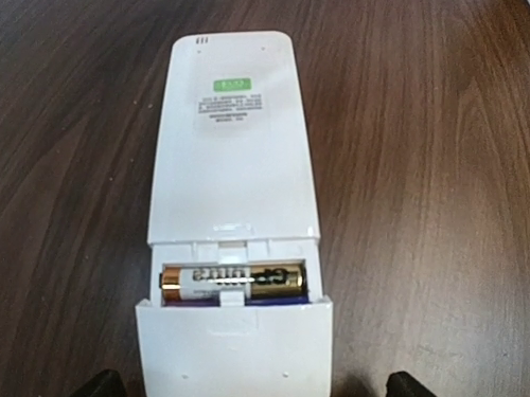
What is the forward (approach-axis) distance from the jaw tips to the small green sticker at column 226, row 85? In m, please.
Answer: Approx. 0.080 metres
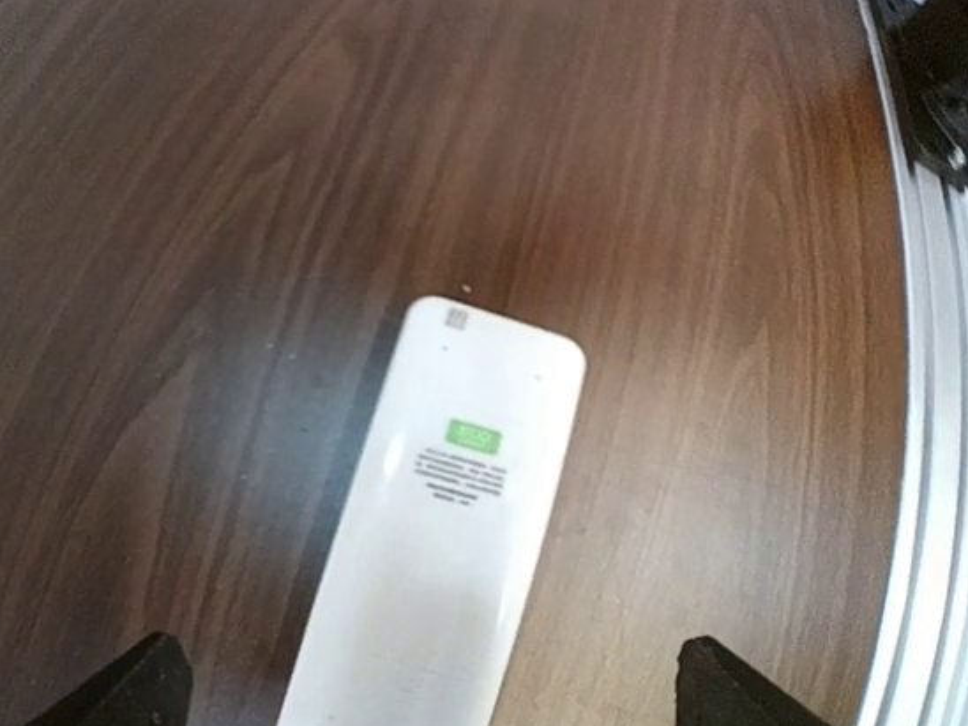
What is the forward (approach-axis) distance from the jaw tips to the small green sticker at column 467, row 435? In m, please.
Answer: Approx. 0.076 metres
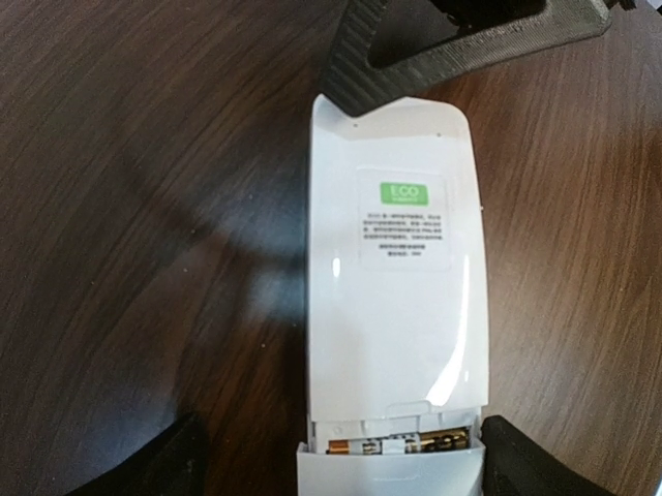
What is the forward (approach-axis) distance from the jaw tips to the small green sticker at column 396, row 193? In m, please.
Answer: Approx. 0.036 metres
